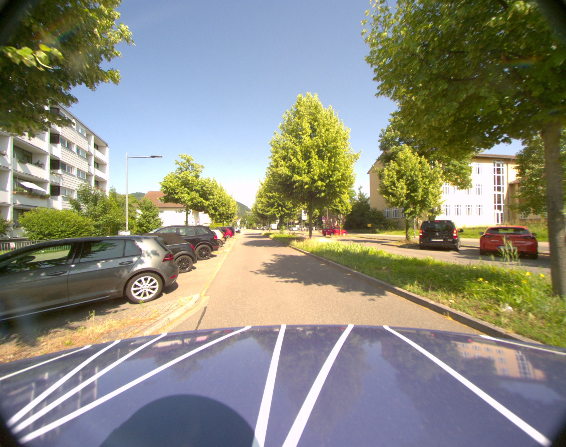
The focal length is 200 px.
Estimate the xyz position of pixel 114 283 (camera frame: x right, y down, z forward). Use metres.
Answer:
(-3.26, 1.11, 3.82)

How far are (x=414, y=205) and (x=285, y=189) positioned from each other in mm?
10645

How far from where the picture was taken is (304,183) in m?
11.2

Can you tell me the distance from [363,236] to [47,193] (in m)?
33.7

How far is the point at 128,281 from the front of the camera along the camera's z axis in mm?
3945

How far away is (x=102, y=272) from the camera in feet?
12.3

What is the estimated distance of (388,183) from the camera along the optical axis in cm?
1484

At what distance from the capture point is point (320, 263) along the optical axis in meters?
8.02

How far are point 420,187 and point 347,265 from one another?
1085cm

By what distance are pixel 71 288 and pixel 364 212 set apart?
36595mm

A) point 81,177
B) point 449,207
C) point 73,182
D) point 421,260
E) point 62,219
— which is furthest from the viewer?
point 449,207

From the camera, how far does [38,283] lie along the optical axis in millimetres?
3231

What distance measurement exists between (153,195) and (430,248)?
200ft

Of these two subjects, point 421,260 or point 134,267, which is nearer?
point 134,267

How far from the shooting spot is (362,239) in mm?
23078

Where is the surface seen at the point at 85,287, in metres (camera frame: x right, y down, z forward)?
(-3.57, 1.11, 3.56)

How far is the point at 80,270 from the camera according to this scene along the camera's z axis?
3.76 meters

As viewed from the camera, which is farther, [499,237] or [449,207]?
[449,207]

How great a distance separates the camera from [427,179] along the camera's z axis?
14.2m

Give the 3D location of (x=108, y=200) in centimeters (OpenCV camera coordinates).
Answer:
(-1603, -228, 1818)

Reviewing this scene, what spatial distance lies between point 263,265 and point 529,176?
32877 mm

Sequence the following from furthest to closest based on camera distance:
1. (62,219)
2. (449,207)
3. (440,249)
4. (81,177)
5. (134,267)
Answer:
(449,207)
(81,177)
(62,219)
(440,249)
(134,267)

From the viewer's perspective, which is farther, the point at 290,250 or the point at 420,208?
the point at 420,208
